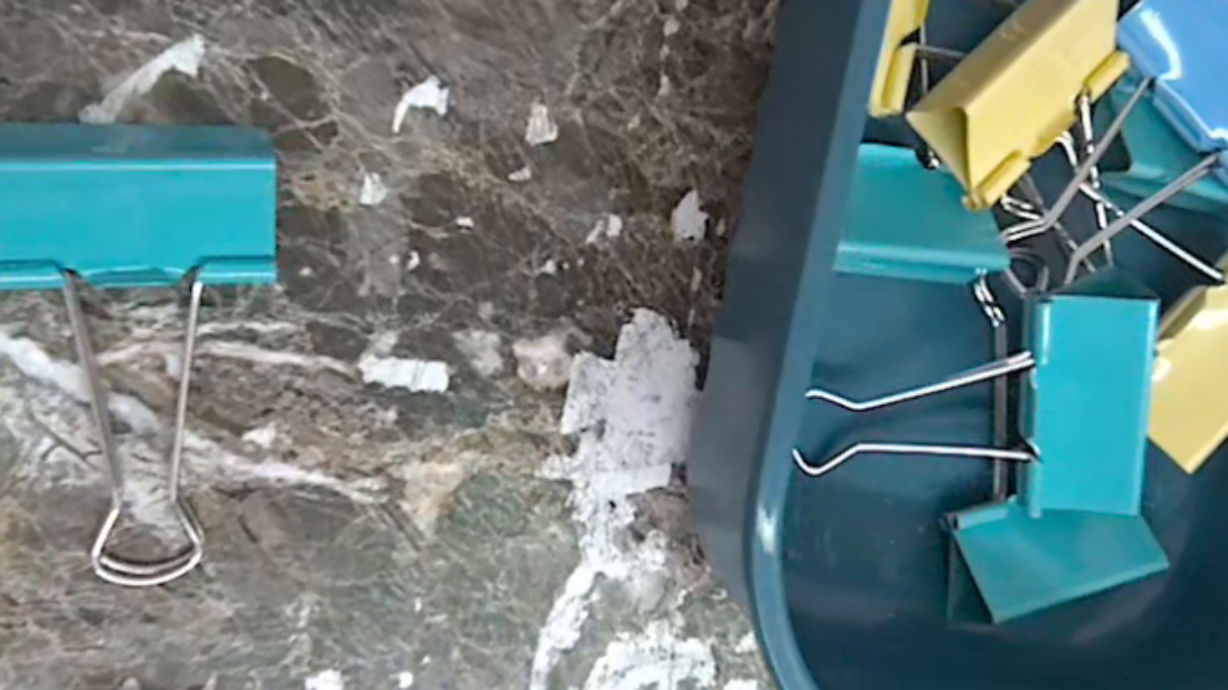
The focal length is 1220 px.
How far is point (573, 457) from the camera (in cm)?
26.0
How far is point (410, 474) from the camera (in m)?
0.249
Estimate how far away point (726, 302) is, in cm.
25.2
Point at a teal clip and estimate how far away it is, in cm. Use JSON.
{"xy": [102, 205], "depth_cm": 21.3}
